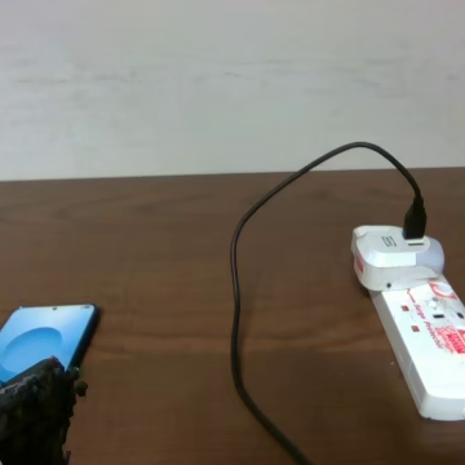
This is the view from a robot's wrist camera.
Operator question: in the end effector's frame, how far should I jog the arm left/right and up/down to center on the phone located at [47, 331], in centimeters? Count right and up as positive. -16.9, -13.5
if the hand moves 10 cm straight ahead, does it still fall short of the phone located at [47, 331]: yes
